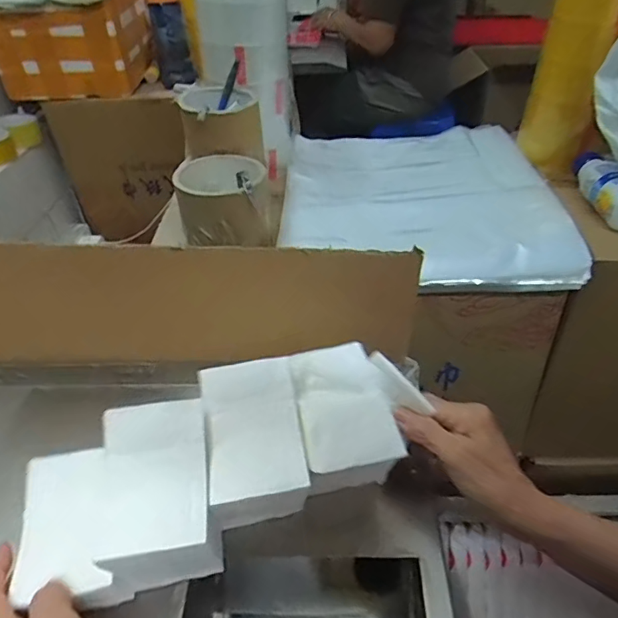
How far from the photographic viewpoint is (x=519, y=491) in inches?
14.26

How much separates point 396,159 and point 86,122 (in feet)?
2.35

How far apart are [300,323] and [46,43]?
2.950 feet

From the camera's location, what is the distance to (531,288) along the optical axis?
1.837ft

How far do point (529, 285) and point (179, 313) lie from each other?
37.1 centimetres

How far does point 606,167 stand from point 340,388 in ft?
1.42

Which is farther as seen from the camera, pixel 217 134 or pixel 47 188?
pixel 47 188

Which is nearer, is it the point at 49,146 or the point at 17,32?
the point at 17,32

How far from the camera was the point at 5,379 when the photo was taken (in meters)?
0.54

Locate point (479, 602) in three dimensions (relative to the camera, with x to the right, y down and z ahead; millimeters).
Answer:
(143, 247, 424)

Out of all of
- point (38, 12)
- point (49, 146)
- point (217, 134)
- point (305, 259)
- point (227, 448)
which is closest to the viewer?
point (227, 448)

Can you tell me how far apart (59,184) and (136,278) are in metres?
0.89

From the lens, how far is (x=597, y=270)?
0.55 metres

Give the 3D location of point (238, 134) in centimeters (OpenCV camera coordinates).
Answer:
(-8.4, -20.8, 61.4)

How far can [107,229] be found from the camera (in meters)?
1.26

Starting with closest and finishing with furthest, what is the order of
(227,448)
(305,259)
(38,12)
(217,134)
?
1. (227,448)
2. (305,259)
3. (217,134)
4. (38,12)

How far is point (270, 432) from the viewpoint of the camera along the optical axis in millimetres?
364

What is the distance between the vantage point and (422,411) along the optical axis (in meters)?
0.40

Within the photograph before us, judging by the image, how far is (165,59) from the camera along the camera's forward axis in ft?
3.85

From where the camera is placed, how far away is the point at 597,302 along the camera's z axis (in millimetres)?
589

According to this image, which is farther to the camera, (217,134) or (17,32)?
(17,32)

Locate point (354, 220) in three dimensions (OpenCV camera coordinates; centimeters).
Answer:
(5.8, -11.2, 64.4)

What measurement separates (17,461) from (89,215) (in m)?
0.88
